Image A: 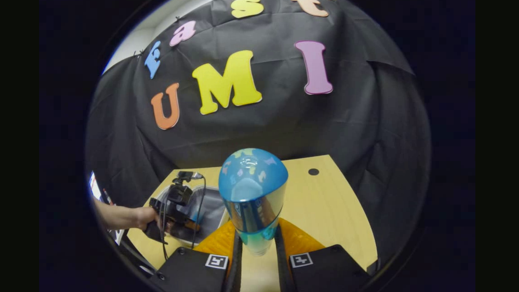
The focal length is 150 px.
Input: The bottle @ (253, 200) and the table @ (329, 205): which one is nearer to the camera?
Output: the bottle
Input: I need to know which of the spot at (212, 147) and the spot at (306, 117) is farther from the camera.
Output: the spot at (212, 147)
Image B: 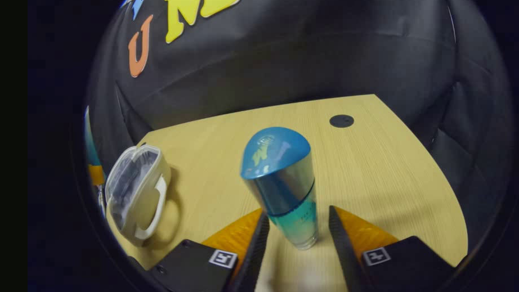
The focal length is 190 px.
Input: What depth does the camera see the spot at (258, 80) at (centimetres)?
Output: 49.7cm
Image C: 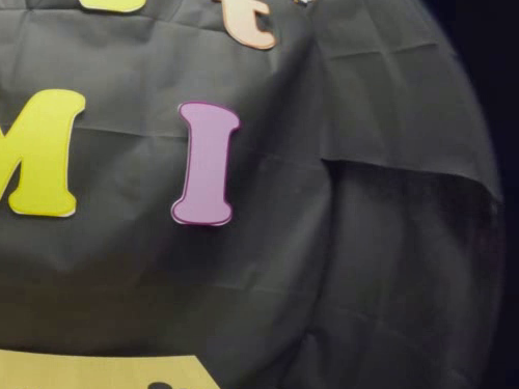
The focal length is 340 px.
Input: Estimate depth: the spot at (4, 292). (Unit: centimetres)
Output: 52.3cm
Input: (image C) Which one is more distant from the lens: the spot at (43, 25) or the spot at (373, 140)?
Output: the spot at (373, 140)
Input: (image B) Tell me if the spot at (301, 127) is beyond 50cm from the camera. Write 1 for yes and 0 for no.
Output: 0
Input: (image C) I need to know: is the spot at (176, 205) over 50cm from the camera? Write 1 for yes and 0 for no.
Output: 1
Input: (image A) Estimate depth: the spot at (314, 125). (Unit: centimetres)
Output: 70.6cm
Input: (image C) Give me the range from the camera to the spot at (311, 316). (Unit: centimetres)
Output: 99.6cm
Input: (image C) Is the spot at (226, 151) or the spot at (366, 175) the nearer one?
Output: the spot at (226, 151)
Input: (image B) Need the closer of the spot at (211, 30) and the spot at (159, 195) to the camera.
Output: the spot at (159, 195)
